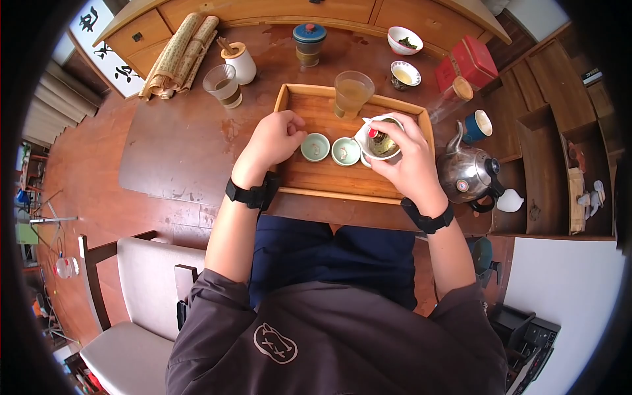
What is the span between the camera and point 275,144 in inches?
11.46

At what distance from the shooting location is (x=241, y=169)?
0.927ft

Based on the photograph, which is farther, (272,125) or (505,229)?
(505,229)

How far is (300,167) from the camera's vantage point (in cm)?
41.7

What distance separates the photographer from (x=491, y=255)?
3.030 ft

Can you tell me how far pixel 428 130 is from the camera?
1.344 feet

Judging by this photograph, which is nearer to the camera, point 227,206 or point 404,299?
point 227,206

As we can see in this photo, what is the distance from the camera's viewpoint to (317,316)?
321 millimetres

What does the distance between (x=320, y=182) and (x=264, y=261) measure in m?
0.233

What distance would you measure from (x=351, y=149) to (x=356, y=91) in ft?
0.412

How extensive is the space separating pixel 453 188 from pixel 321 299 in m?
0.371

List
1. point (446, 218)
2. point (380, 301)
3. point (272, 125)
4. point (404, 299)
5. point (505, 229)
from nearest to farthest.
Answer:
point (446, 218) → point (272, 125) → point (380, 301) → point (404, 299) → point (505, 229)

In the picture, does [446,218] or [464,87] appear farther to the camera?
[464,87]

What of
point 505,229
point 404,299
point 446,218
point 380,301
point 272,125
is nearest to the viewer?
point 446,218

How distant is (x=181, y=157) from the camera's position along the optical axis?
0.399 metres

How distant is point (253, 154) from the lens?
0.282 m

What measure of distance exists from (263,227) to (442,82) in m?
0.694

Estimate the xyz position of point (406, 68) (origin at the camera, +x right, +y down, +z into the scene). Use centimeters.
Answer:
(22.0, -35.5, 40.9)

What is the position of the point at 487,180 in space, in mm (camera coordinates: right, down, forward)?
(363, -53, 333)

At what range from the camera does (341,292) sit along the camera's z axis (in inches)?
14.70

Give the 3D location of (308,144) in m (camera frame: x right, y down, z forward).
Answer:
(-0.029, -0.123, 0.406)

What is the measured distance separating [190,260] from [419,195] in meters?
0.789

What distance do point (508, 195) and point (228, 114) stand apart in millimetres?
2032
